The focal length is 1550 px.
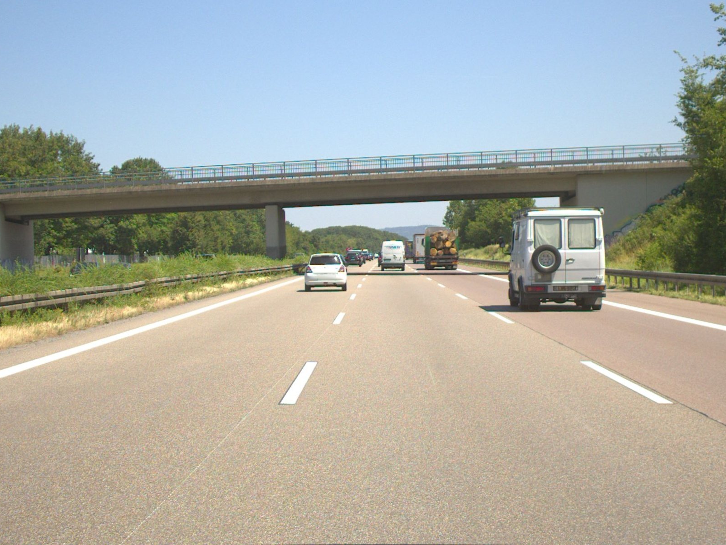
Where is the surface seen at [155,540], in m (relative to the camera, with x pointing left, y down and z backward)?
(1.10, 1.41, -8.25)

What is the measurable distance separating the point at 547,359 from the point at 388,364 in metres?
2.60

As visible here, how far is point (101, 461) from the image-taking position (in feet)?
37.5

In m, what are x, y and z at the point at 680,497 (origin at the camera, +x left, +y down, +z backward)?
(-1.97, 1.39, -9.63)

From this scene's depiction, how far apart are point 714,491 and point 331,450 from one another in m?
3.24

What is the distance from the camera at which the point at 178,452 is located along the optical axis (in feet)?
39.1

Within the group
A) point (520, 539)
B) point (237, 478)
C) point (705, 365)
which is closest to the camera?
point (520, 539)

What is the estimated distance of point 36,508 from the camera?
9.28 m

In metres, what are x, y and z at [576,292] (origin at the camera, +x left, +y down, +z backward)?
(-5.28, 0.50, -38.51)

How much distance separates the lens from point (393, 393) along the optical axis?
54.8 feet

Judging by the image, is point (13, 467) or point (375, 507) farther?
point (13, 467)

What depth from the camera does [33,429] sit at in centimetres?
1352

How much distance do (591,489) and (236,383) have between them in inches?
337

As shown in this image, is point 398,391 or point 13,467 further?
point 398,391

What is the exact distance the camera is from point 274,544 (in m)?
8.17

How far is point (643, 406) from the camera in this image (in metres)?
15.2

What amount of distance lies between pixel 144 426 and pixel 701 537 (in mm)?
6649

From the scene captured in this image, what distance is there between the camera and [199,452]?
11.8 meters

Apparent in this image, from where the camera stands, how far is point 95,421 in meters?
14.1

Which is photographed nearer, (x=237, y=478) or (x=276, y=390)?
(x=237, y=478)

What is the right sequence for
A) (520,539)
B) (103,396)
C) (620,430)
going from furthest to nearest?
(103,396) > (620,430) > (520,539)

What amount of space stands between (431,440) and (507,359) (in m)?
9.28

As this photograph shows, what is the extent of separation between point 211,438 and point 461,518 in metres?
4.17
